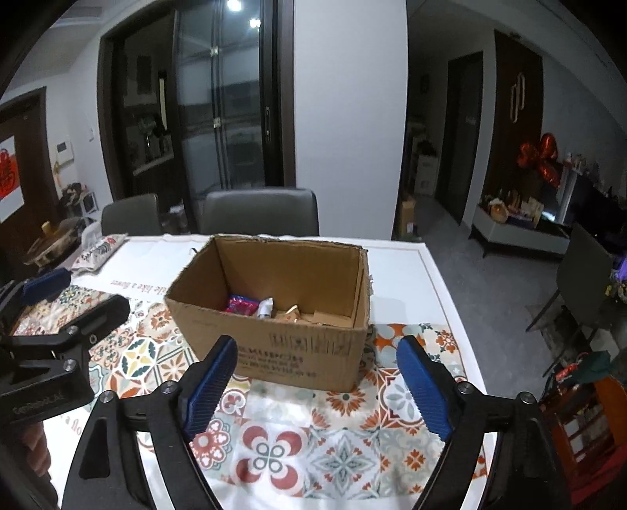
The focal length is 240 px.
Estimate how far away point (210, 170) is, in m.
1.409
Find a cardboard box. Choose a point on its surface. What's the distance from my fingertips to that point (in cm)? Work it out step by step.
Where the fingertips would meet: pixel (319, 336), depth ≈ 12.9 cm
Cardboard box: pixel (321, 277), depth ≈ 36.5 cm
Ahead = object depth − fingertip depth = 36.5 − 12.9 = 23.6 cm
Right of the fingertips ≈ 0.5 cm
Down from the fingertips ≈ -2.6 cm
Straight-line distance = √(ahead² + right² + down²) = √(23.6² + 0.5² + (-2.6)²) = 23.7 cm
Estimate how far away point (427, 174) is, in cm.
302.2
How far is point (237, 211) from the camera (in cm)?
69.4
